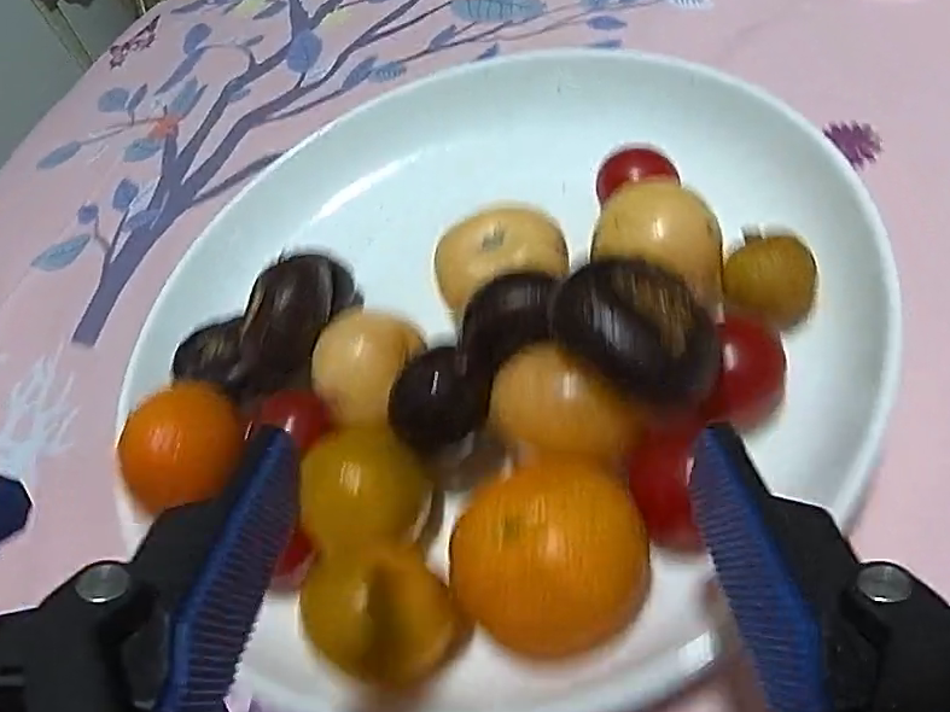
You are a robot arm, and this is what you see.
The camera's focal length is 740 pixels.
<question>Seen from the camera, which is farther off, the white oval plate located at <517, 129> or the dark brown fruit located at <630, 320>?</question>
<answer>The white oval plate</answer>
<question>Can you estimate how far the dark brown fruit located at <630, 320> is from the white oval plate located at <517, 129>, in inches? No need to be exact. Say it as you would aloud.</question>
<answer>Six inches</answer>
